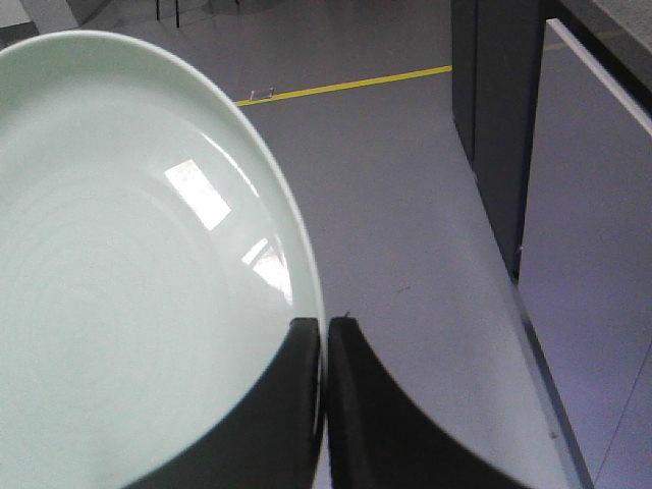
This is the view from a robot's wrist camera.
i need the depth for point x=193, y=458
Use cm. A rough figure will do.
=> 7 cm
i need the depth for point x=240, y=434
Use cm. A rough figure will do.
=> 7 cm
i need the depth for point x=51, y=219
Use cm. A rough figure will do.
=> 16 cm
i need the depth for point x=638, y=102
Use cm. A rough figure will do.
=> 59 cm
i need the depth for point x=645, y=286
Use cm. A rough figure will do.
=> 59 cm
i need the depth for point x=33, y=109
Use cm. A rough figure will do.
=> 17 cm
